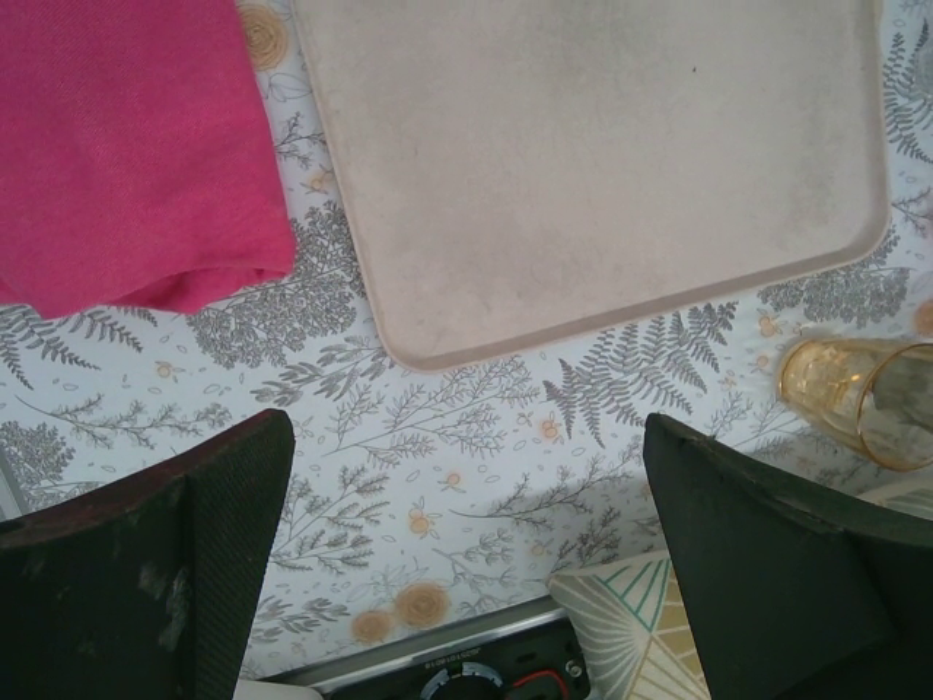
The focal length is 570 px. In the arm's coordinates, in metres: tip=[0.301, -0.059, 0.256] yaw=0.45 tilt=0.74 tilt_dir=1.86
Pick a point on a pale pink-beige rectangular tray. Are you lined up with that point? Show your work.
Pale pink-beige rectangular tray: at (561, 168)
Spot straight below the gripper: (418, 328)
Error right in the picture ≈ 0.099 m
Error up in the picture ≈ 0.106 m
Picture right, in the arm's axes = (cos(yaw), sin(yaw)) = (cos(0.45), sin(0.45)) = (0.900, 0.435)
Picture up, in the arm's axes = (-sin(yaw), cos(yaw)) = (-0.435, 0.900)
Move = error right × picture right + error up × picture up = 0.099 × (0.900, 0.435) + 0.106 × (-0.435, 0.900) = (0.043, 0.138) m
Target = tip + move = (0.301, -0.059) + (0.043, 0.138) = (0.344, 0.079) m
Length of the move = √(0.043² + 0.138²) = 0.145 m
Lined up (within 0.02 m)? 0.145 ≥ 0.02, so no
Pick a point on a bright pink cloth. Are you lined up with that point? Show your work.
Bright pink cloth: at (140, 188)
Spot straight below the gripper: (418, 328)
Error right in the picture ≈ -0.151 m
Error up in the picture ≈ 0.084 m
Picture right, in the arm's axes = (cos(yaw), sin(yaw)) = (cos(0.45), sin(0.45)) = (0.900, 0.435)
Picture up, in the arm's axes = (-sin(yaw), cos(yaw)) = (-0.435, 0.900)
Move = error right × picture right + error up × picture up = -0.151 × (0.900, 0.435) + 0.084 × (-0.435, 0.900) = (-0.172, 0.010) m
Target = tip + move = (0.301, -0.059) + (-0.172, 0.010) = (0.129, -0.049) m
Length of the move = √((-0.172)² + 0.010²) = 0.172 m
Lined up (within 0.02 m)? 0.172 ≥ 0.02, so no
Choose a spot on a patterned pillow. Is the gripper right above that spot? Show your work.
Patterned pillow: at (623, 605)
Spot straight below the gripper: (418, 328)
Error right in the picture ≈ 0.120 m
Error up in the picture ≈ -0.169 m
Picture right, in the arm's axes = (cos(yaw), sin(yaw)) = (cos(0.45), sin(0.45)) = (0.900, 0.435)
Picture up, in the arm's axes = (-sin(yaw), cos(yaw)) = (-0.435, 0.900)
Move = error right × picture right + error up × picture up = 0.120 × (0.900, 0.435) + (-0.169) × (-0.435, 0.900) = (0.182, -0.100) m
Target = tip + move = (0.301, -0.059) + (0.182, -0.100) = (0.483, -0.159) m
Length of the move = √(0.182² + (-0.100)²) = 0.208 m
Lined up (within 0.02 m)? 0.208 ≥ 0.02, so no
